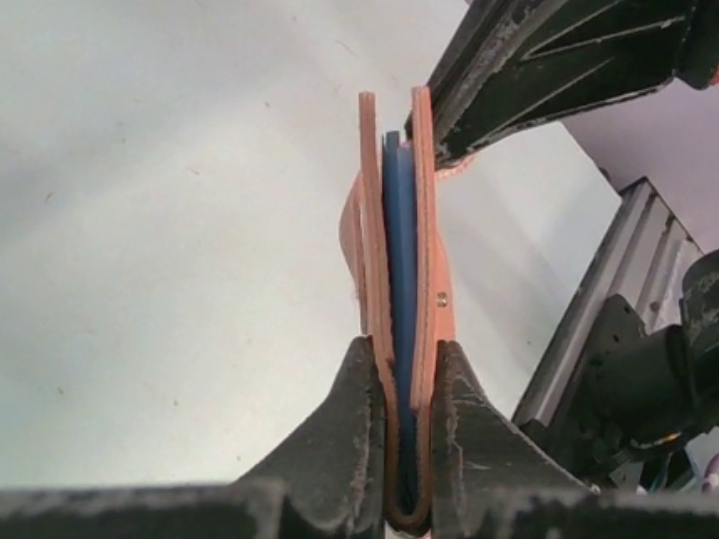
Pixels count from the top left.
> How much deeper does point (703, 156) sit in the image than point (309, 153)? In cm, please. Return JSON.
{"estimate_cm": 25.6}
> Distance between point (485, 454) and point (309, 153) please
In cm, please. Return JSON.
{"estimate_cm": 33.3}
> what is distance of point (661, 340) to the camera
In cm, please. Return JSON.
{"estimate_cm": 41.6}
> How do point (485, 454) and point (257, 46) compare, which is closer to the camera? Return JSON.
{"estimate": "point (485, 454)"}
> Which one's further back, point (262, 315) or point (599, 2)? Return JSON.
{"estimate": "point (262, 315)"}
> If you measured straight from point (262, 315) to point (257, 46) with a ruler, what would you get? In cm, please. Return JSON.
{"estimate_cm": 17.5}
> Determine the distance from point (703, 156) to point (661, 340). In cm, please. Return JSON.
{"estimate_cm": 32.2}
